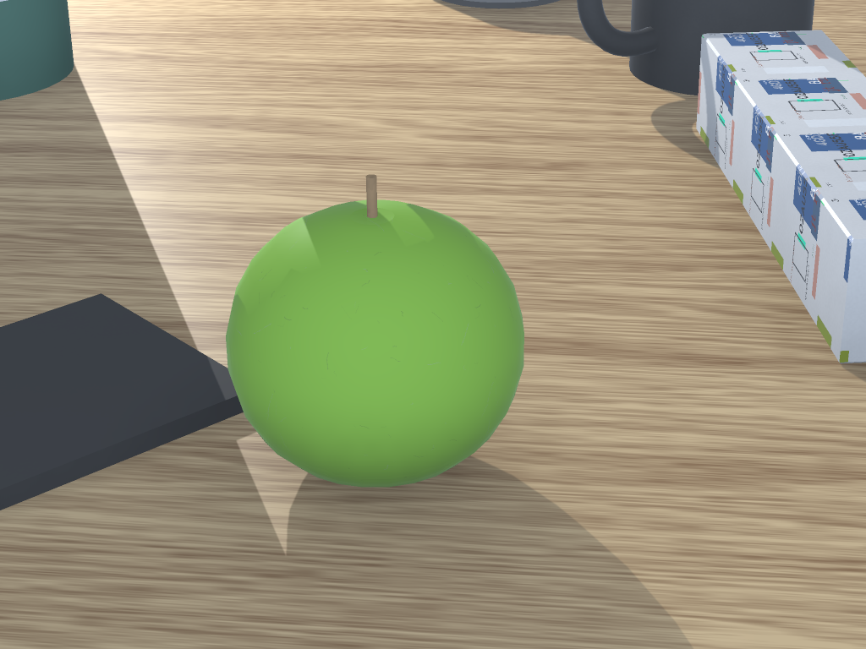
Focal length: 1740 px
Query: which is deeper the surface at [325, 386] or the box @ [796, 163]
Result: the box @ [796, 163]
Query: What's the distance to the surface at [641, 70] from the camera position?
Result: about 71.4 centimetres
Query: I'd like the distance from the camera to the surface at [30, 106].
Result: about 69.5 centimetres
